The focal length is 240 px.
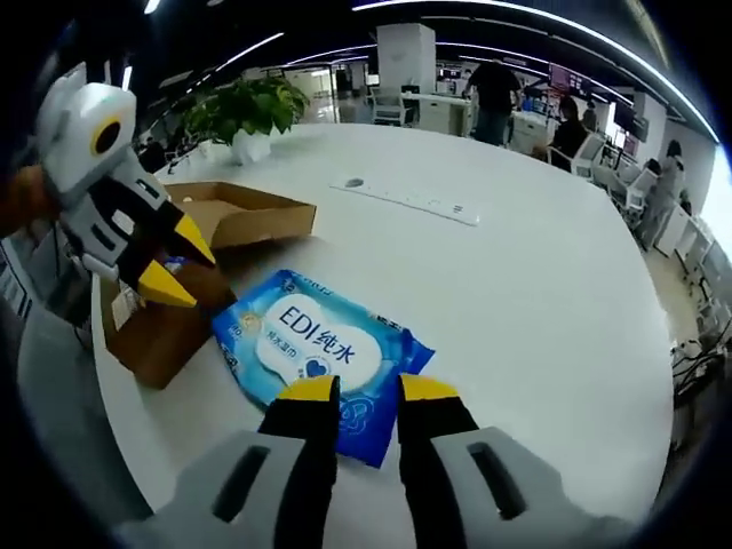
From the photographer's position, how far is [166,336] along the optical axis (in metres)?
0.172

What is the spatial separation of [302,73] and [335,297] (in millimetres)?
6688

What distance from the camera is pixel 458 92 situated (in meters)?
3.878

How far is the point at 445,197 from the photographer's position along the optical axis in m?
0.412

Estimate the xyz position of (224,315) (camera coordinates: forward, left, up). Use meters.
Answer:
(0.191, 0.131, -0.041)

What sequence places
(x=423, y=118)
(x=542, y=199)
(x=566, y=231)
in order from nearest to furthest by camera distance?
(x=566, y=231) < (x=542, y=199) < (x=423, y=118)

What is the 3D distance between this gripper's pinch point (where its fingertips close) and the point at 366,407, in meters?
0.043

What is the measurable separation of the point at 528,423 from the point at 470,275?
0.606 feet

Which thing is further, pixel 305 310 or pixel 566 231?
pixel 566 231

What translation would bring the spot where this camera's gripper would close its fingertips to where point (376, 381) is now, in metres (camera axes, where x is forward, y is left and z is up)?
(0.029, 0.004, -0.023)

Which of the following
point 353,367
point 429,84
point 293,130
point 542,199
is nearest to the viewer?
point 353,367

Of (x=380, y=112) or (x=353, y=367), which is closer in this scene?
(x=353, y=367)

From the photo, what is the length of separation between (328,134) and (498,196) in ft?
2.335

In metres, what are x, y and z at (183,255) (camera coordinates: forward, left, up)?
(0.158, 0.153, 0.012)

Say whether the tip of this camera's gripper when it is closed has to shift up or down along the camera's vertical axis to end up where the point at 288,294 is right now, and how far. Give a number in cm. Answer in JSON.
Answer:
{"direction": "up", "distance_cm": 3.2}

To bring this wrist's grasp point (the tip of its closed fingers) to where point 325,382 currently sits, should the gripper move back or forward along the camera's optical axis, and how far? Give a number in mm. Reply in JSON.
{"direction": "back", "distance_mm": 29}

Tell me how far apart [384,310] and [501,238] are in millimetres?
219

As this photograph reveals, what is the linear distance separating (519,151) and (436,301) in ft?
9.322

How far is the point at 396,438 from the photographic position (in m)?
0.154

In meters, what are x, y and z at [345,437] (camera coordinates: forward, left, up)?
(0.129, 0.014, -0.109)

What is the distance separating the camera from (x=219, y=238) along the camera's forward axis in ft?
0.650

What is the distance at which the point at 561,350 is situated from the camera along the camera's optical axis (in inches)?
7.32

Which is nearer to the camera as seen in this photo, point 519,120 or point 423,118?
point 519,120

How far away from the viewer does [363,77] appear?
446.7cm

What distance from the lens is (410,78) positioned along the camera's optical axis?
393.8cm

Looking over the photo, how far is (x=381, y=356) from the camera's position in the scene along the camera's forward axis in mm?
170

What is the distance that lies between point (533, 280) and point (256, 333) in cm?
32.2
